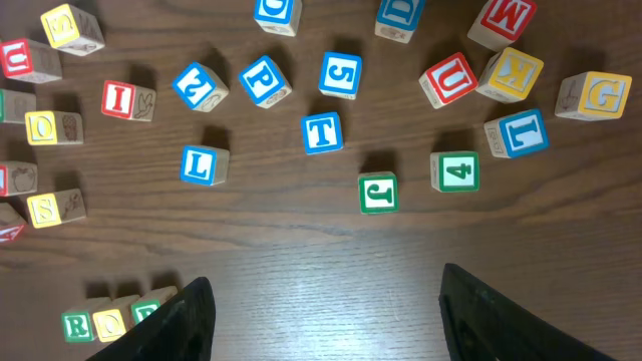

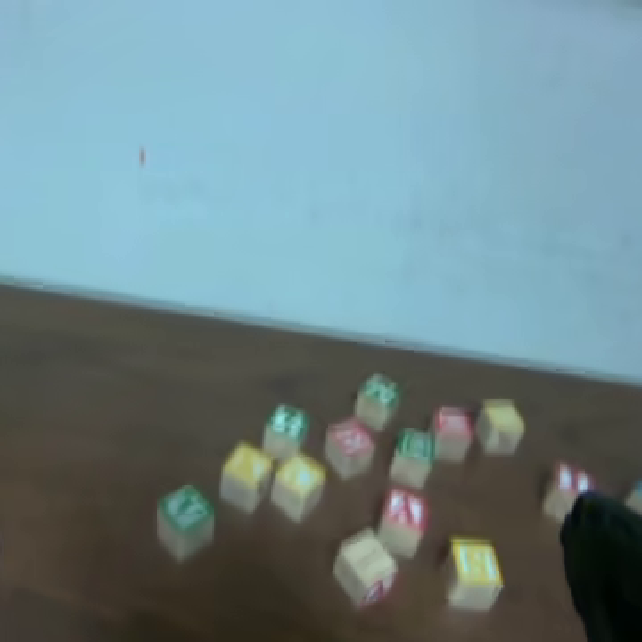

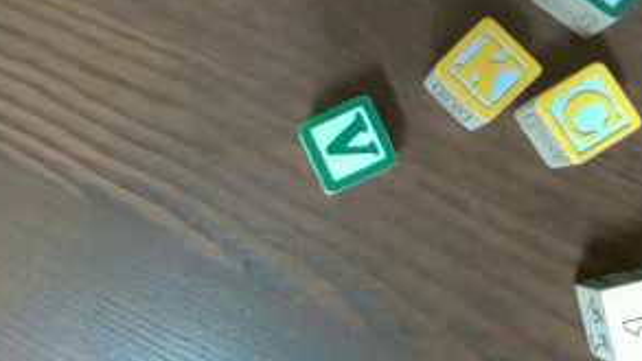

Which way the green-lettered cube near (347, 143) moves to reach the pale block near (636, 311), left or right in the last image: right.
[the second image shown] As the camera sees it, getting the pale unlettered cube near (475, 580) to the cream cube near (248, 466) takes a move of 0.154 meters left, 0.063 meters up and 0.058 meters forward.
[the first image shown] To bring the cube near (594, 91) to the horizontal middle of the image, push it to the left.
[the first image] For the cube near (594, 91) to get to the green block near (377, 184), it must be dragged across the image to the left.
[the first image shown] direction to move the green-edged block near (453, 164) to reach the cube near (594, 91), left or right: right
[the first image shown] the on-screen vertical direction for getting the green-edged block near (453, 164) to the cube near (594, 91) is up
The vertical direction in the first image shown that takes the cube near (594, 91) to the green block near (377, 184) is down.
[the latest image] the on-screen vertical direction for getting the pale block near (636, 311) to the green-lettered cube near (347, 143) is up
